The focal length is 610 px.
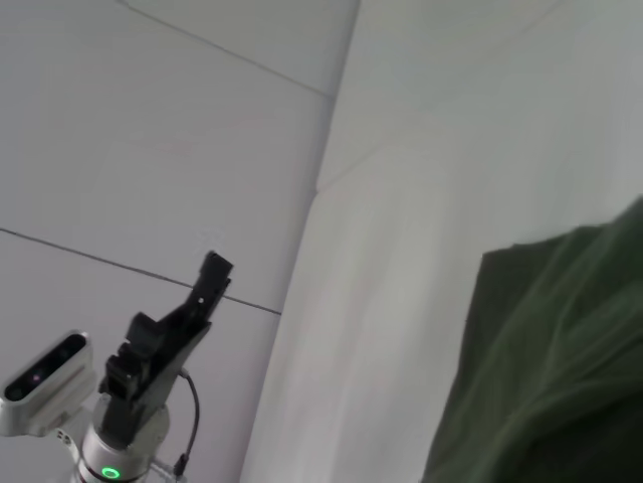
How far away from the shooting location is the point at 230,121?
1.000 m

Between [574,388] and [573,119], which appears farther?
[573,119]

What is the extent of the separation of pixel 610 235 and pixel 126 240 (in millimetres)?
759

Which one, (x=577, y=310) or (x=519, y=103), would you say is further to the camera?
(x=519, y=103)

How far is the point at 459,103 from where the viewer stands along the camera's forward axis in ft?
1.935

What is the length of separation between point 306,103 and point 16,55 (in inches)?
17.69

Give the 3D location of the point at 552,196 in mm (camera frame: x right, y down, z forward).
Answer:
(151, -32, 411)

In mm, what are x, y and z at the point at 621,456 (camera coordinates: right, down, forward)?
(112, 81, 234)

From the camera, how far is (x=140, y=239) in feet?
2.986

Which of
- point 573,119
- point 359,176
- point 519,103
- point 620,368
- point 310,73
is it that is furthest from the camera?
point 310,73

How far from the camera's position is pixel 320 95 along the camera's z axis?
107.0 cm

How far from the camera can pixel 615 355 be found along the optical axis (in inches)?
9.80

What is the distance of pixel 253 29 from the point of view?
104.9cm

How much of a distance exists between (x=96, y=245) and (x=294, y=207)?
30.9 centimetres

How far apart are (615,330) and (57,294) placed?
78.1 centimetres

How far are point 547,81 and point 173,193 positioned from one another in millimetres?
627

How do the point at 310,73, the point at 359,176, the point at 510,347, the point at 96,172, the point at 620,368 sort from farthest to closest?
1. the point at 310,73
2. the point at 96,172
3. the point at 359,176
4. the point at 510,347
5. the point at 620,368

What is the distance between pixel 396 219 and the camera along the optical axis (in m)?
0.642

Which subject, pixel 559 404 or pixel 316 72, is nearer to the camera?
pixel 559 404

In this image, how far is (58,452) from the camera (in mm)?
822

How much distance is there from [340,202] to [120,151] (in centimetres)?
35.2

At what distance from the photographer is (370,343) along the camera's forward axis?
0.604 meters

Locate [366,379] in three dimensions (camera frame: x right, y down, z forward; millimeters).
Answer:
(38, 130, 588)
